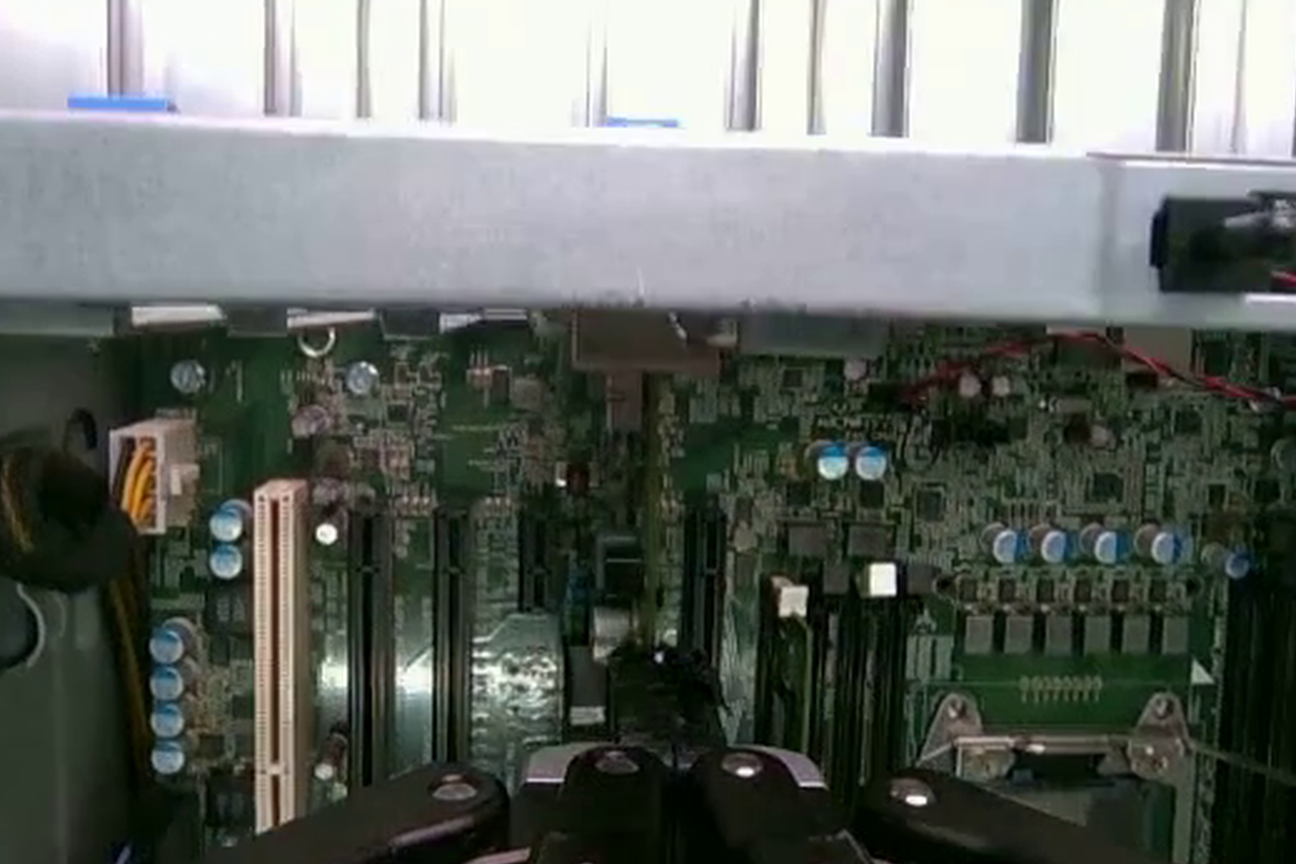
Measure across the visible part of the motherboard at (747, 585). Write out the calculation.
True size ≈ 27.3 cm
Endpoints: (150, 572), (1226, 597)
Size in the image = sqrt((1226 - 150)^2 + (597 - 572)^2) = 1076 px
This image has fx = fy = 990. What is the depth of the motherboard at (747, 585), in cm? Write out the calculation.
Depth = focal length * true size / size in the image = 990 * 27.3 / 1076 = 25.1 cm
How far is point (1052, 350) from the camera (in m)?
0.25
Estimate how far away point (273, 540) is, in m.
0.23
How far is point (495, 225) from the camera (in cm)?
8.8
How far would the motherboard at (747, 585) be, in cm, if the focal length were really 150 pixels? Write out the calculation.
Depth = focal length * true size / size in the image = 150 * 27.3 / 1076 = 3.8 cm
